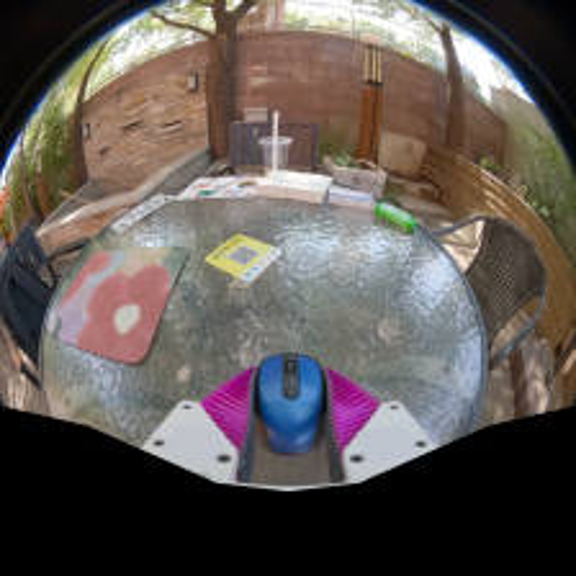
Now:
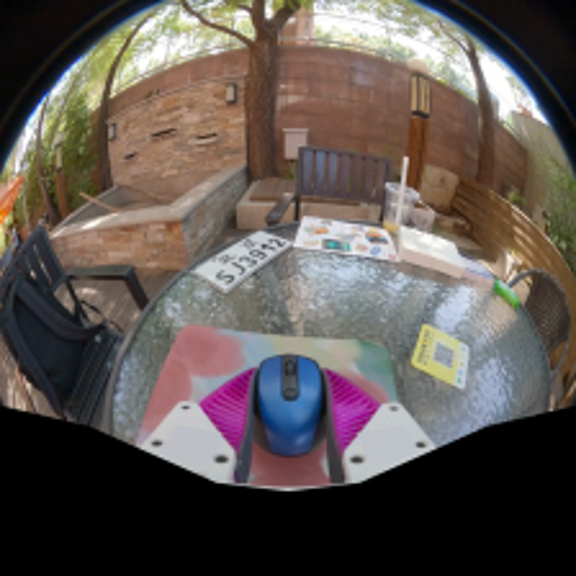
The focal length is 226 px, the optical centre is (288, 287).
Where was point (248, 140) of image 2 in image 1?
[209, 123]
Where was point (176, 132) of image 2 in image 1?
[143, 124]
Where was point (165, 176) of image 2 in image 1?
[136, 165]
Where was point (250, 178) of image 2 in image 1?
[213, 158]
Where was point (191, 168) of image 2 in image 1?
[158, 155]
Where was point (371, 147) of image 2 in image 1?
[332, 120]
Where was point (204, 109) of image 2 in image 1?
[168, 99]
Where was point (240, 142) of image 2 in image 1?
[202, 126]
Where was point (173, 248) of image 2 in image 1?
hidden
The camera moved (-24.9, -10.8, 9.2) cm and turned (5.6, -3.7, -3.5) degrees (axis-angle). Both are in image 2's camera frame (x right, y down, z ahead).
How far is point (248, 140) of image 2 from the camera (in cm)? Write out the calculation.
Match in image 1: (209, 123)
Lens distortion: too large to triangulate
Estimated depth ~ 243.5 cm
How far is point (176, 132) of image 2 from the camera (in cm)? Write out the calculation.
Match in image 1: (143, 124)
Lens distortion: too large to triangulate
Estimated depth ~ 230.1 cm
